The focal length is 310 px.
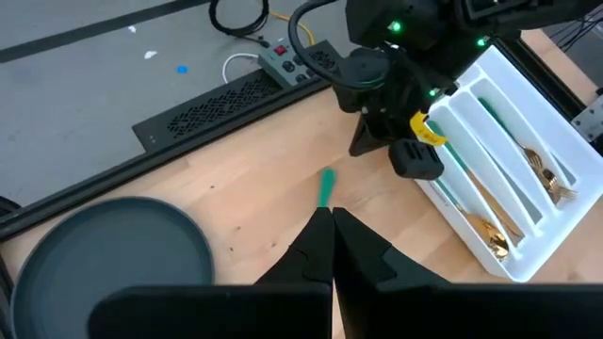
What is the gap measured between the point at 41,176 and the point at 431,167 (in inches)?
56.78

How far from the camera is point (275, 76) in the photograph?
81.3 cm

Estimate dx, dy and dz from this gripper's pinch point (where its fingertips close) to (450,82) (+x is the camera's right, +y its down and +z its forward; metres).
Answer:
(0.133, -0.107, 0.186)

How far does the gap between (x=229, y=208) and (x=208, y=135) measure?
0.347 feet

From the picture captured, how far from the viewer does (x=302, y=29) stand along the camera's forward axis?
171.8 cm

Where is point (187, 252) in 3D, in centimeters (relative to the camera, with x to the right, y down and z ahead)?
(-13.5, 9.4, 35.5)

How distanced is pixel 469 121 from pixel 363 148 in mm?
265

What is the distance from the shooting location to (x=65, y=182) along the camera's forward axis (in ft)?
3.890

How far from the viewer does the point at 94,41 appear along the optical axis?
4.697 ft

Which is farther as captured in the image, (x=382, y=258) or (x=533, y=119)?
(x=533, y=119)

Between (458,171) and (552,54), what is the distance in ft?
1.478

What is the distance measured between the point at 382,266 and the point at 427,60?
0.885 ft

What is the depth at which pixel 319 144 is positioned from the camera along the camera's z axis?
0.464 meters

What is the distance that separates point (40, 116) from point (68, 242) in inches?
50.70

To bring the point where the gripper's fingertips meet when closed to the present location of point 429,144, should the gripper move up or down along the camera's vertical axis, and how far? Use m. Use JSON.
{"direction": "up", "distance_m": 0.048}

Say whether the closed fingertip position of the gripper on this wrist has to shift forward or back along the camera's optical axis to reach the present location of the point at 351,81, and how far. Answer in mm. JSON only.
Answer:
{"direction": "forward", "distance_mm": 177}

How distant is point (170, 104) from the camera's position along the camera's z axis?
1389 millimetres

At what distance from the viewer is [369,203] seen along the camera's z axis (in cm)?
44.6

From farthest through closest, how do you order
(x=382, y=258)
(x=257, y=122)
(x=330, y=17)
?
(x=330, y=17), (x=257, y=122), (x=382, y=258)

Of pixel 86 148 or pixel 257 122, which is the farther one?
pixel 86 148

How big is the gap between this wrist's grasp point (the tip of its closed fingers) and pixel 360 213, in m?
0.338

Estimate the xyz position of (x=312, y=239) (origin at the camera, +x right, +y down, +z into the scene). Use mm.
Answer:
(2, 17, 80)

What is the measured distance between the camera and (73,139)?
1.249 metres

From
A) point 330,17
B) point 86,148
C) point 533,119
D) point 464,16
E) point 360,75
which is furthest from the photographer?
point 330,17

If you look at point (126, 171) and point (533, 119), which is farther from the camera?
point (533, 119)

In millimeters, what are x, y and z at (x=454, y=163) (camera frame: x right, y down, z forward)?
(225, -14, 455)

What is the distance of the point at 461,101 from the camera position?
0.516m
